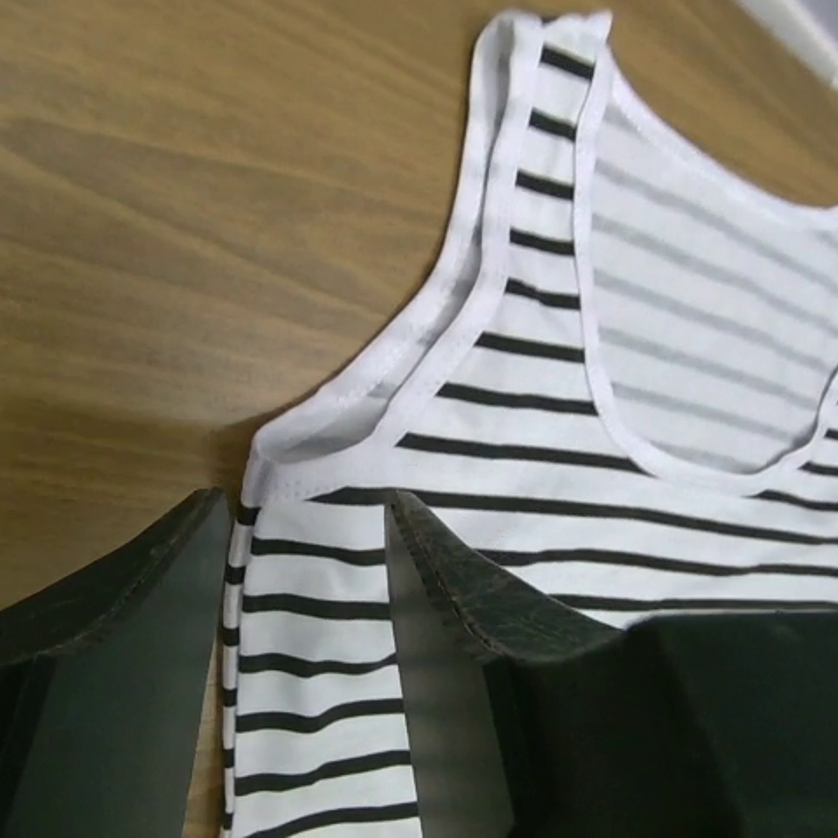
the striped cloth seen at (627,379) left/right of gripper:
right
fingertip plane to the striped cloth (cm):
9.4
